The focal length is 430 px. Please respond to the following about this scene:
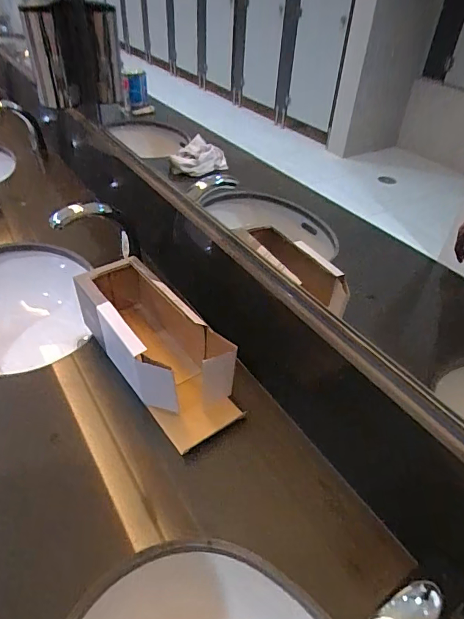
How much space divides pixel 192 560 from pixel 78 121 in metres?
1.09

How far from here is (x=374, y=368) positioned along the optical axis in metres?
0.49

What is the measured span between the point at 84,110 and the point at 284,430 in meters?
0.95

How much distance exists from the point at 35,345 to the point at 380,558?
868 millimetres

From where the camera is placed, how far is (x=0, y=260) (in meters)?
1.02

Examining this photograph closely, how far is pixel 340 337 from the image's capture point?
0.53 meters

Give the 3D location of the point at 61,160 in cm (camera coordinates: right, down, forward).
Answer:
(-53.1, -46.7, 133.1)

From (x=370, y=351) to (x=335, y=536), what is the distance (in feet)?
0.87

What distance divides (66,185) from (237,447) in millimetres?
1100

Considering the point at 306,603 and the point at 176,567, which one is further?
the point at 176,567

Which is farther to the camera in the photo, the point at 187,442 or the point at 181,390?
the point at 181,390

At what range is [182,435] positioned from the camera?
0.65m

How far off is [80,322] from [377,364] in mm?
800

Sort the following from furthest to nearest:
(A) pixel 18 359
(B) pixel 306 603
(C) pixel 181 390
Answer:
(A) pixel 18 359 > (C) pixel 181 390 > (B) pixel 306 603

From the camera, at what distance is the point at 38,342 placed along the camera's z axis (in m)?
1.05

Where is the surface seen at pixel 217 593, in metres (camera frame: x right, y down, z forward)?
(-0.021, 0.406, 0.610)

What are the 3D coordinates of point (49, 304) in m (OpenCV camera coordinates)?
(-0.453, -0.013, 1.059)

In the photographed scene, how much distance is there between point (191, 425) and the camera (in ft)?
2.15

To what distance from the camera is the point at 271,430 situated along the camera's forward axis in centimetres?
67.2

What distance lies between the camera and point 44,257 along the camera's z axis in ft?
3.39

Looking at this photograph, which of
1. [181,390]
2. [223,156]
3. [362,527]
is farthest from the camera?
[223,156]

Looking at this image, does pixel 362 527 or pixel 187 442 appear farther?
pixel 187 442

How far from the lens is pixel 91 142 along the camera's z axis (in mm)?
1194
